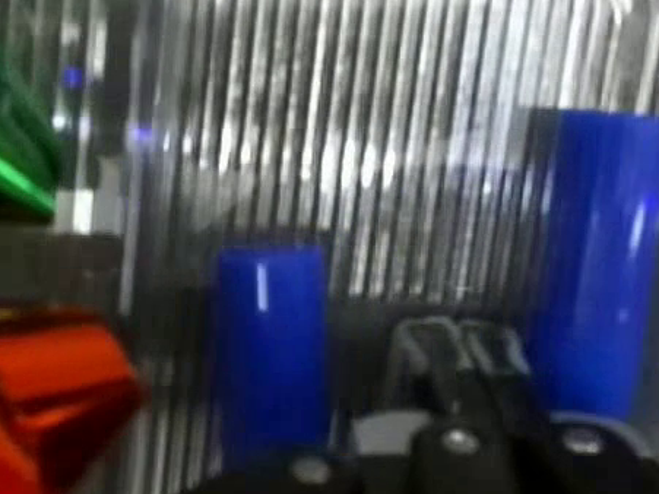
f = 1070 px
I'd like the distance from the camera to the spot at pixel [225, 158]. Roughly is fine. The camera sees the spot at pixel [225, 158] at a depth of 17 cm.
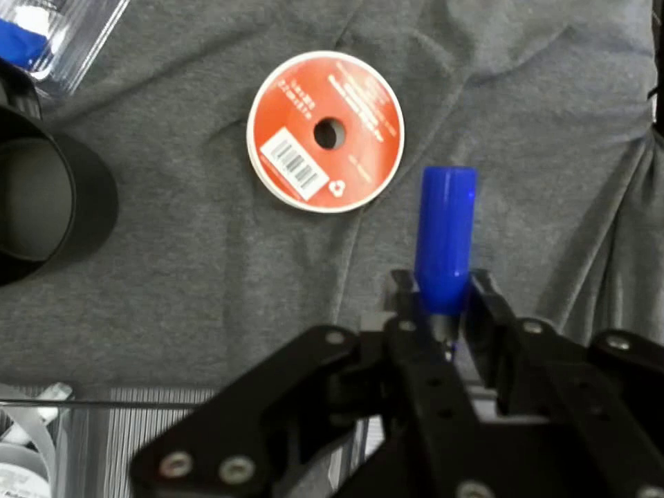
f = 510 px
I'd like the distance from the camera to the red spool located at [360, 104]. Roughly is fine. The camera sees the red spool located at [360, 104] at a depth of 32 cm.
